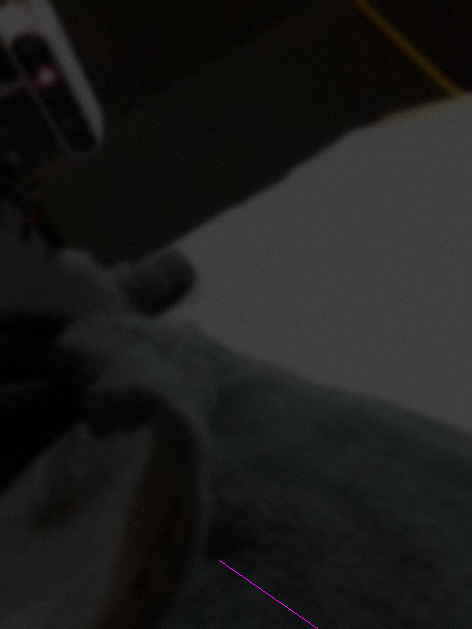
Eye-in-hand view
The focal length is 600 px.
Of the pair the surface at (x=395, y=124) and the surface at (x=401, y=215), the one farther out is the surface at (x=395, y=124).
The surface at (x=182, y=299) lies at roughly 44 cm from the camera.
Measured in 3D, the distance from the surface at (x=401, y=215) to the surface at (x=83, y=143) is 19 cm.
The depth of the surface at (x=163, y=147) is 111 cm.
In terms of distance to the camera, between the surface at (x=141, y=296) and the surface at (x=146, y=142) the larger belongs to the surface at (x=146, y=142).
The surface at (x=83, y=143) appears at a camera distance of 35 cm.
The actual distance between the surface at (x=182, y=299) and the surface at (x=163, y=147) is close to 74 cm.
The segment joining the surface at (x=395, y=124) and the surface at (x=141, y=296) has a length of 39 cm.
